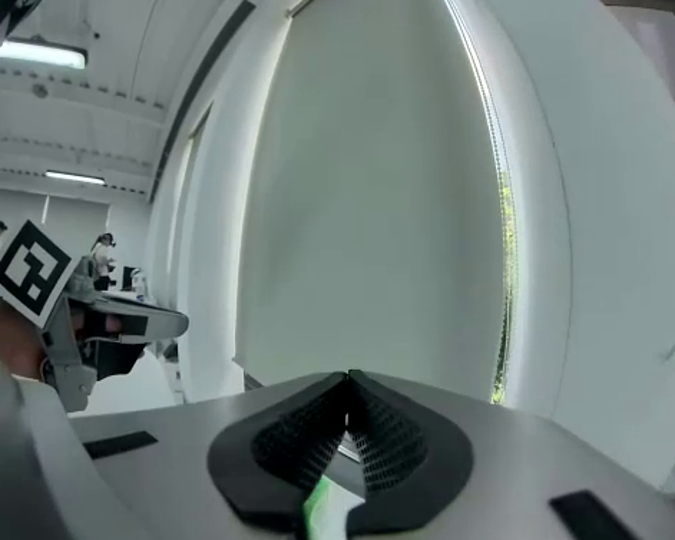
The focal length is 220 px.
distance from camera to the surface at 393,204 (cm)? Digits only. 36.1
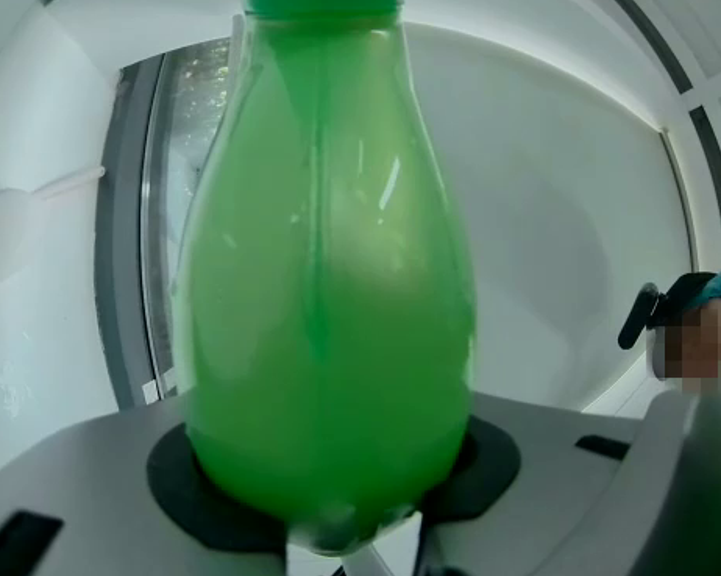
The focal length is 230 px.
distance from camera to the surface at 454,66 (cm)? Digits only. 30.8
